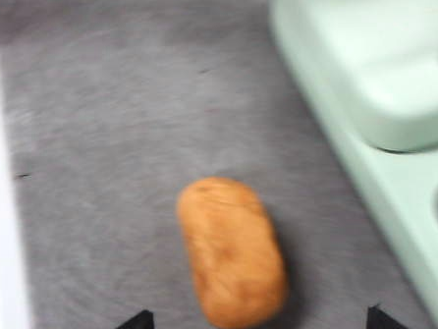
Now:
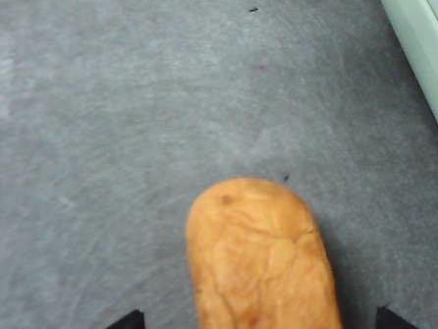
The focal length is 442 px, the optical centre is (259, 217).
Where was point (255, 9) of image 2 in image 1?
[204, 71]
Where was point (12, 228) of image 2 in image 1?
[51, 225]
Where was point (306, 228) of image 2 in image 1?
[254, 201]
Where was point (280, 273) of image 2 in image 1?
[241, 226]
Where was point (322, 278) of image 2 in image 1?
[266, 227]
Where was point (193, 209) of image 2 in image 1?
[183, 198]
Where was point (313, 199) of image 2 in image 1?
[257, 193]
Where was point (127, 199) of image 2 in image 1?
[131, 201]
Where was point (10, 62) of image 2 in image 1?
[31, 113]
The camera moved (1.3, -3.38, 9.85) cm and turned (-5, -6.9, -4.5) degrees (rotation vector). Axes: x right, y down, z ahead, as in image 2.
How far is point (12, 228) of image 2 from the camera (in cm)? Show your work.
In image 1: (51, 225)
Lens distortion: small
With the camera's turn undone = (51, 225) rotated by (5, 6.9, 4.5) degrees = (114, 173)
Parallax in x = 114 - 12 = 102 px
Pixels from centre = 114 - 259 = -145 px
Depth = (focal length * move right - pixels from centre * move ahead) / parallax = (442 * 1.3 - (-145) * 9.85) / 102 = (574.6 - (-1428.25)) / 102 = 2002.85 / 102 = 19.6 cm
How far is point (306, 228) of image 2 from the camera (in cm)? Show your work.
In image 1: (254, 201)
Lens distortion: small
With the camera's turn undone = (254, 201) rotated by (5, 6.9, 4.5) degrees = (310, 164)
Parallax in y = 164 - 228 = -64 px
Pixels from centre = 164 - 217 = -53 px
Depth = (focal length * move down - pixels from centre * move ahead) / parallax = (442 * (-3.38) - (-53) * 9.85) / (-64) = (-1493.96 - (-522.05)) / (-64) = -971.91 / (-64) = 15.2 cm
